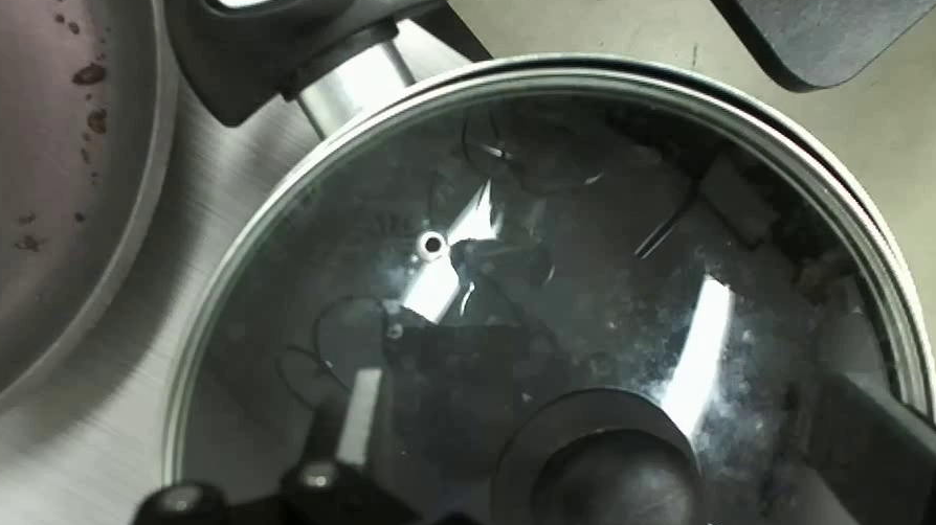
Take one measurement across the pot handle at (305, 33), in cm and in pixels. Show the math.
Physical size ≈ 6.5 cm
Edge pixels: (170, 33), (396, 33)
Size in pixels = 396 - 170 = 226 px
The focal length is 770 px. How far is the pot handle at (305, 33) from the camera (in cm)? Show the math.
Depth = focal length × physical size / size in pixels = 770 × 6.5 / 226 = 22.1 cm
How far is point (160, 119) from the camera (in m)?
0.274
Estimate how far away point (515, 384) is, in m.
0.228
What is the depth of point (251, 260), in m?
0.231
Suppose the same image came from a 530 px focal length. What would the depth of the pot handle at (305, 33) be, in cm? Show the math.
Depth = focal length × physical size / size in pixels = 530 × 6.5 / 226 = 15.2 cm
